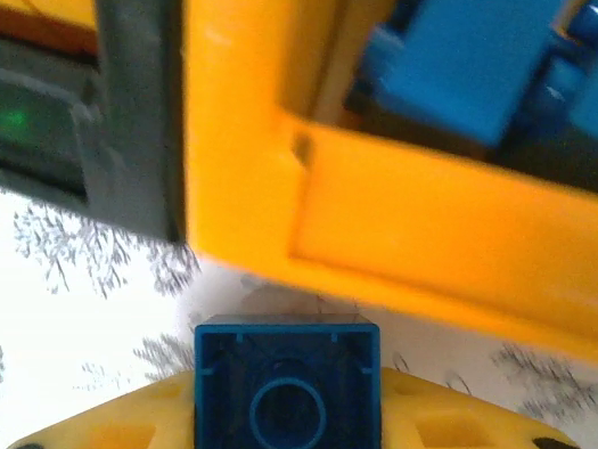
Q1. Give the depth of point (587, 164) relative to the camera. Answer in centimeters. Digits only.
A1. 7.2

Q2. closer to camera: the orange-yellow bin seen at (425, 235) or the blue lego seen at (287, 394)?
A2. orange-yellow bin

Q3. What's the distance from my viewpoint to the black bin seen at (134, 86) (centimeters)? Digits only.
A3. 5.0

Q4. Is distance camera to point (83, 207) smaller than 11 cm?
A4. yes

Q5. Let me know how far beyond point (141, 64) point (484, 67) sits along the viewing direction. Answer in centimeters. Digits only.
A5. 2.1

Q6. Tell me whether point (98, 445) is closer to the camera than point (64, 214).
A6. yes

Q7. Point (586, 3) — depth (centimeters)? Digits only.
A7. 7.3

